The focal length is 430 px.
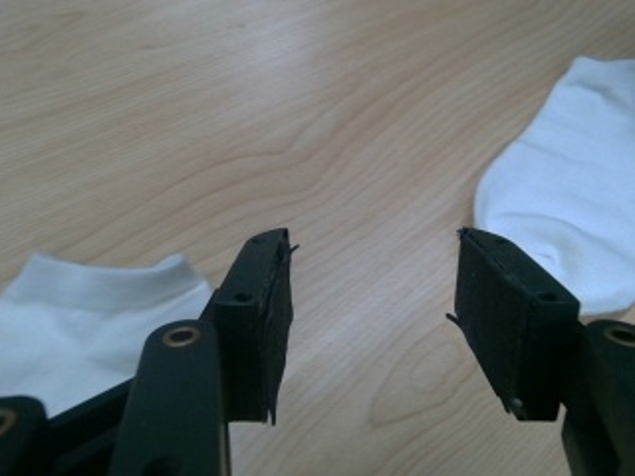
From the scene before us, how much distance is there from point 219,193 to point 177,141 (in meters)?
0.04

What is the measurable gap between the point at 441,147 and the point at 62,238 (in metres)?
0.18

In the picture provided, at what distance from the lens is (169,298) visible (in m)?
0.16

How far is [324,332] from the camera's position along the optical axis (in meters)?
0.17

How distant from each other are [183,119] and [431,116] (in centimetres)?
12.8

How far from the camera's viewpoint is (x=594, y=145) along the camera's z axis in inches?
8.39

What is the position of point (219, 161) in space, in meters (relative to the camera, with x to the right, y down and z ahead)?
(-0.046, -0.036, 0.205)

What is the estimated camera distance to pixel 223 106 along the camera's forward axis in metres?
0.22

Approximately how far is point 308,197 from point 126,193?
0.08 meters

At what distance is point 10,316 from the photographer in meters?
0.16

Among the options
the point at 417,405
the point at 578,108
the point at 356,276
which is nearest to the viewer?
the point at 417,405

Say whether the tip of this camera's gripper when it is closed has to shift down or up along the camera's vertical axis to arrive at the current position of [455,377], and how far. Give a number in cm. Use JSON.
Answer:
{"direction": "down", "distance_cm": 4.4}

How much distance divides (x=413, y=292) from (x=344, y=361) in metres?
0.04

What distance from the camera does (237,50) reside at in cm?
24.6

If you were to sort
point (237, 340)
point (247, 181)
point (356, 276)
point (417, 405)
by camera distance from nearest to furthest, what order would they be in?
point (237, 340) → point (417, 405) → point (356, 276) → point (247, 181)

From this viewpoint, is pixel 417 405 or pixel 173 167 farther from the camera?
pixel 173 167

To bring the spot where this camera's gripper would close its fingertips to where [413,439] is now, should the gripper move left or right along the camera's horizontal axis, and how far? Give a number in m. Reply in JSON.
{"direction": "right", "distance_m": 0.020}

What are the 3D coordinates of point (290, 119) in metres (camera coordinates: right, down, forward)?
(-0.014, -0.060, 0.221)

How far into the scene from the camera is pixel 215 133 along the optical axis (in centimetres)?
21.4

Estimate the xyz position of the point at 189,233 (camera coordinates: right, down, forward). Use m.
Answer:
(-0.055, -0.002, 0.186)

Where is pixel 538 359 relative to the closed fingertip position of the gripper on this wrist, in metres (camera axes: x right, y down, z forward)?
(0.025, 0.013, -0.041)

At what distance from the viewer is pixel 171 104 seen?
0.22m

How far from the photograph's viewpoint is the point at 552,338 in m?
0.07

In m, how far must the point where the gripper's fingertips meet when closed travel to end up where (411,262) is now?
0.07

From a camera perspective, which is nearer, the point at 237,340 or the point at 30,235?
the point at 237,340

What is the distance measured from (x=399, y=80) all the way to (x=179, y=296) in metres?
0.17

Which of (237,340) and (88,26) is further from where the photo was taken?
(88,26)
